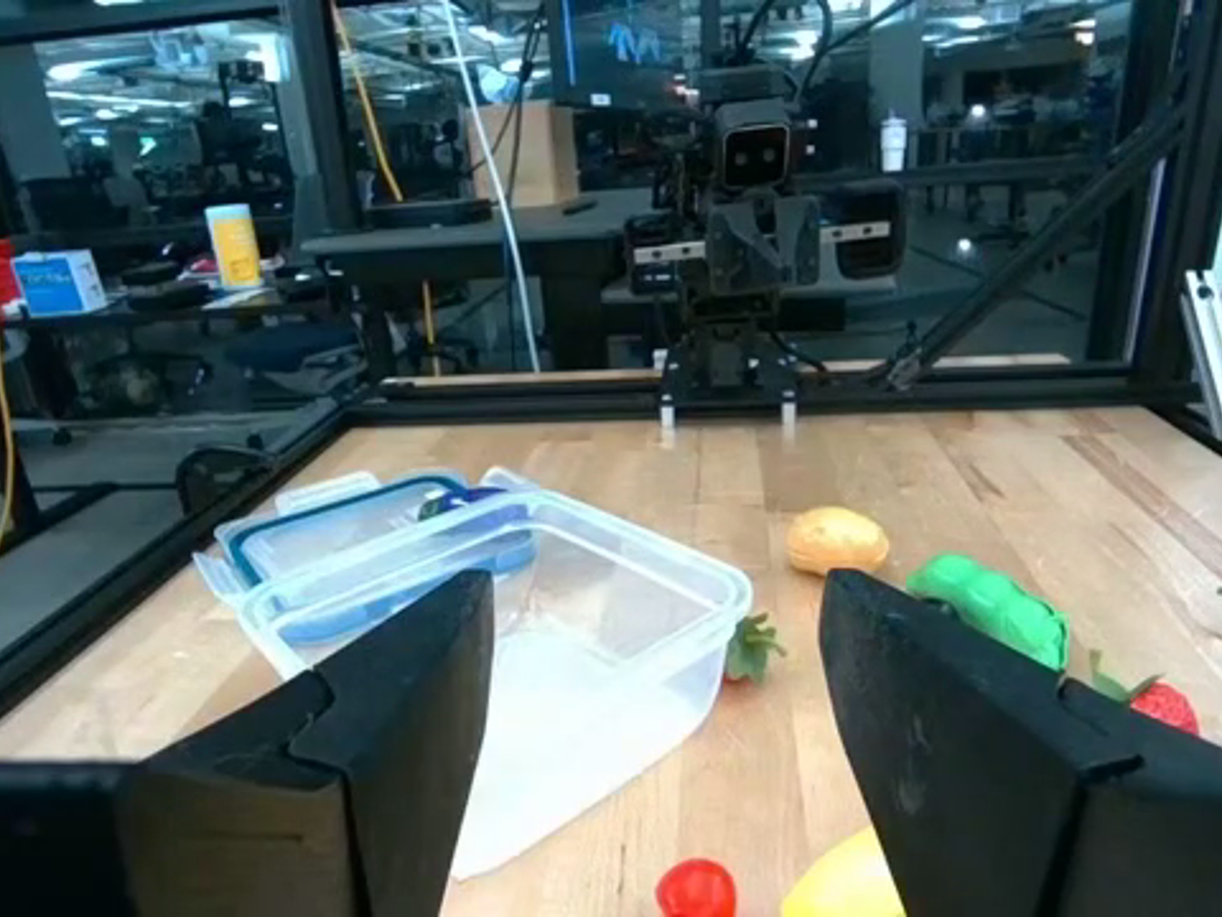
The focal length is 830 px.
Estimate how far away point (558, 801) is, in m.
0.32
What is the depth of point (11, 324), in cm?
208.1
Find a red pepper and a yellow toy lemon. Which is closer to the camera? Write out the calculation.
Red pepper: at (686, 882), depth ≈ 25.9 cm
Yellow toy lemon: at (838, 538), depth ≈ 45.0 cm
Compare the depths: 25.9 < 45.0
Answer: red pepper
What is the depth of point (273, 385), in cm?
342.2
